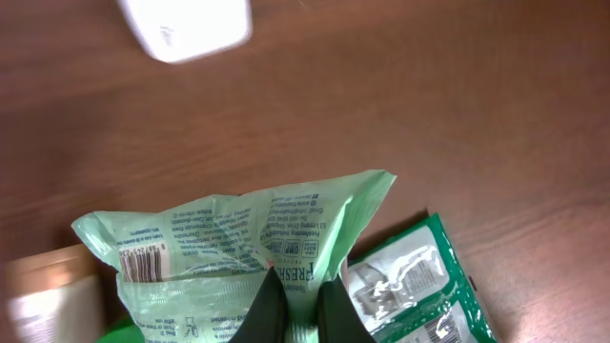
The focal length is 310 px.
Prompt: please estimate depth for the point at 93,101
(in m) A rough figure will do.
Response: 0.28

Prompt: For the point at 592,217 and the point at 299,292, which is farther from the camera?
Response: point at 592,217

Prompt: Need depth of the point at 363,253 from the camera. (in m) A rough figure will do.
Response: 0.31

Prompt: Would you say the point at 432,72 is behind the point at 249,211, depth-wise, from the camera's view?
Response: Yes

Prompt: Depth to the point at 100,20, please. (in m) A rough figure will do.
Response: 0.29

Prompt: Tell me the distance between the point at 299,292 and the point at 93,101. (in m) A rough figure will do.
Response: 0.29

